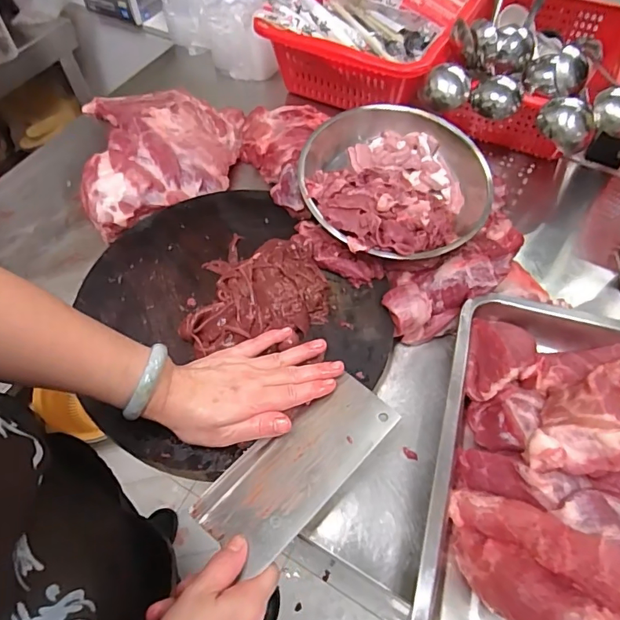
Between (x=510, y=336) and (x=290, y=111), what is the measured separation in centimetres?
42.4

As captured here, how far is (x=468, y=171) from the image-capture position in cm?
52.9

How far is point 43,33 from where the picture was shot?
3.160ft

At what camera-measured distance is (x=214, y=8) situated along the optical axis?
0.699 meters

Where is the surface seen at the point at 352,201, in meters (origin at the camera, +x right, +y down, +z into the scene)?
(0.044, -0.111, 0.475)

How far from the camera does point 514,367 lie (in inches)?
16.37

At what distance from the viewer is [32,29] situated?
3.049 feet

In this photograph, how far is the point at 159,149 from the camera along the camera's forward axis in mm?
611

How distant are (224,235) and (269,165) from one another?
12.7cm

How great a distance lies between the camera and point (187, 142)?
2.071 ft

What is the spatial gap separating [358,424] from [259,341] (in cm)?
12.3

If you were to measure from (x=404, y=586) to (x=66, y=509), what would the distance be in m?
0.280

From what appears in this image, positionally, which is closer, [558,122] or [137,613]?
[137,613]

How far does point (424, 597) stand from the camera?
338 millimetres

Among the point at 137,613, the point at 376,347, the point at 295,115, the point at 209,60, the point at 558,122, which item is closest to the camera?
the point at 137,613

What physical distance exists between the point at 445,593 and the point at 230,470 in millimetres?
205

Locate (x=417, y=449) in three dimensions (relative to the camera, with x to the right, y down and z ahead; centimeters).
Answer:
(10.3, 13.4, 44.2)

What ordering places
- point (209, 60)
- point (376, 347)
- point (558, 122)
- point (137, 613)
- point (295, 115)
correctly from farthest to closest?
point (209, 60), point (295, 115), point (558, 122), point (376, 347), point (137, 613)

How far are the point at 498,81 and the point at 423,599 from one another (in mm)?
550

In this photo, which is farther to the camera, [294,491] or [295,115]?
[295,115]

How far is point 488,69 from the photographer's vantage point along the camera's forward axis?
1.946 feet

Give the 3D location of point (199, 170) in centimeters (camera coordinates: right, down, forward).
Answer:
(-14.8, -18.7, 61.9)

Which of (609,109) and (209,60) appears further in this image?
(209,60)
